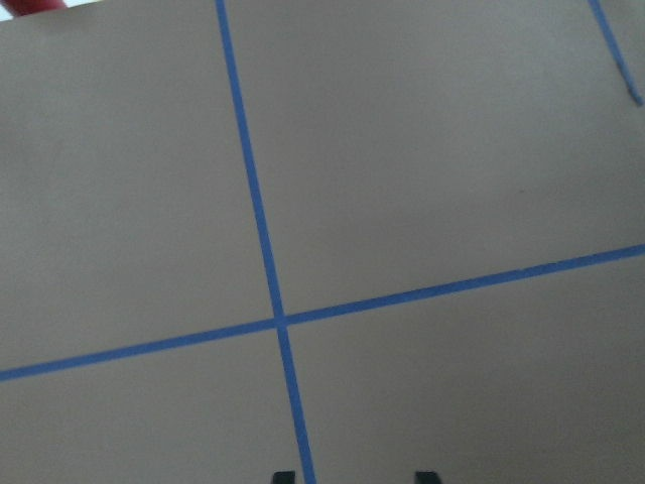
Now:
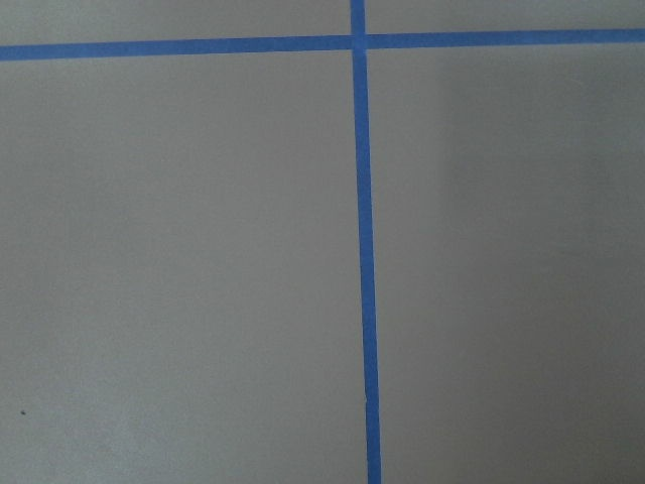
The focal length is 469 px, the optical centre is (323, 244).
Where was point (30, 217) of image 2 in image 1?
out of view
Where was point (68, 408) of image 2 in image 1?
out of view
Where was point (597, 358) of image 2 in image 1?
out of view
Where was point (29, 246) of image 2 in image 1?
out of view
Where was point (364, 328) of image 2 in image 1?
out of view
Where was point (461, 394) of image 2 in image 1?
out of view
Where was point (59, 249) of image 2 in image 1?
out of view
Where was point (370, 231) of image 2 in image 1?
out of view
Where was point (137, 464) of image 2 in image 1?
out of view
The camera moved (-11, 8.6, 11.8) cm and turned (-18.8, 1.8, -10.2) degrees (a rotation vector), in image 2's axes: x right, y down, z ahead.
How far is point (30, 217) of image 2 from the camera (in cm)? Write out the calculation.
In image 1: out of view, so can't triangulate
Depth ≈ 32.6 cm
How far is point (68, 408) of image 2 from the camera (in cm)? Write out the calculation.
In image 1: out of view, so can't triangulate
Depth ≈ 33.5 cm
